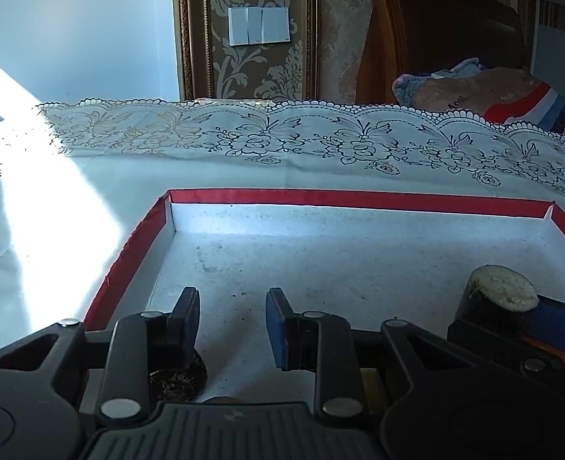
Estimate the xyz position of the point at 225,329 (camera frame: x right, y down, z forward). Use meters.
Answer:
(-0.030, 0.054, 0.199)

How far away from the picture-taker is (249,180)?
341mm

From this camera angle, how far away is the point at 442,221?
0.262 metres

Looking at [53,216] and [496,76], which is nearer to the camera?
[53,216]

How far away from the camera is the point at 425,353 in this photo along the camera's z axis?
88mm

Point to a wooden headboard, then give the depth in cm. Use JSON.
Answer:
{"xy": [433, 26], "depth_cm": 115.0}

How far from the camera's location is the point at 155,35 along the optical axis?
2.244 ft

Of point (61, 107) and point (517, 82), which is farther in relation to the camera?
point (517, 82)

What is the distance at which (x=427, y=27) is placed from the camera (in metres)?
1.120

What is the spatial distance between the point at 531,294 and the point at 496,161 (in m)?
0.343

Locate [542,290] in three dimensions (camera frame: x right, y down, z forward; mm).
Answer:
(190, 46, 225)

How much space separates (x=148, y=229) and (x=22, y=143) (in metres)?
0.342

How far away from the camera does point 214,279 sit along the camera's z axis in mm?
231

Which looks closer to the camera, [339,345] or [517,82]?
[339,345]

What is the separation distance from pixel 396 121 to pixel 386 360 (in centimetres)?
45.7

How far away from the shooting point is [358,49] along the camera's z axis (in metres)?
1.110

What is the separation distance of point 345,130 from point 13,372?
0.448 metres

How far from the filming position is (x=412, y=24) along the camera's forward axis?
1053mm
